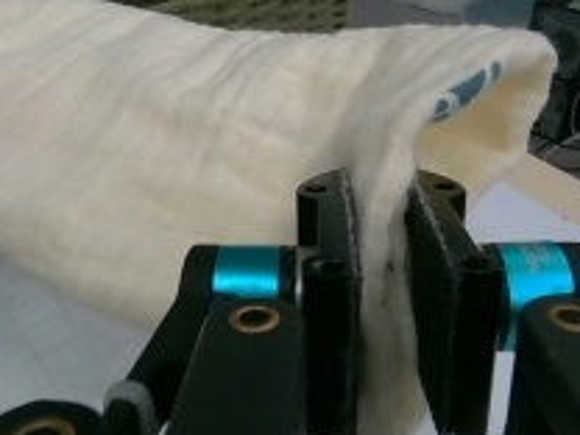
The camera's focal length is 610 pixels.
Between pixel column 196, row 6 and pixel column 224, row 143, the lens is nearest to pixel column 224, row 143.
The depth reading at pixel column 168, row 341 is 7.3 centimetres.
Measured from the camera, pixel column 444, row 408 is 8.1 centimetres away.
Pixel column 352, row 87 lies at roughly 14.1 centimetres from the camera.
